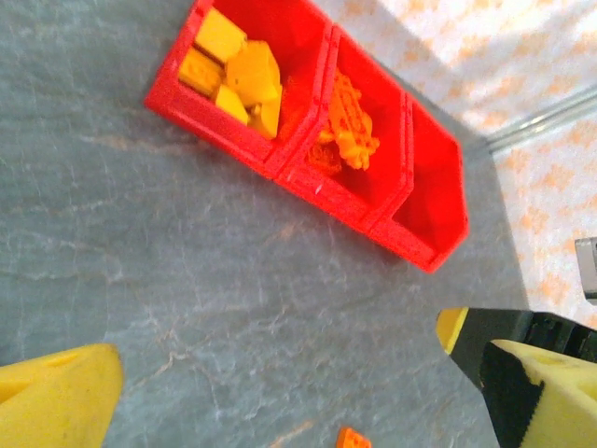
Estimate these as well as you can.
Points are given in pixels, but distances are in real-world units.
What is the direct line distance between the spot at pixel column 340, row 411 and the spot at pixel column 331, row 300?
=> My estimate is 10.0 cm.
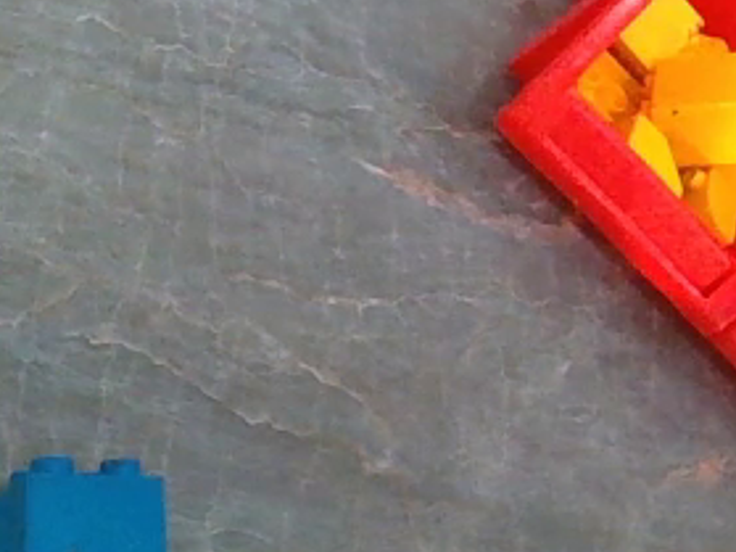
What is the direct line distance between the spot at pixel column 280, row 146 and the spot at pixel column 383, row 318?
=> My estimate is 6.4 cm.
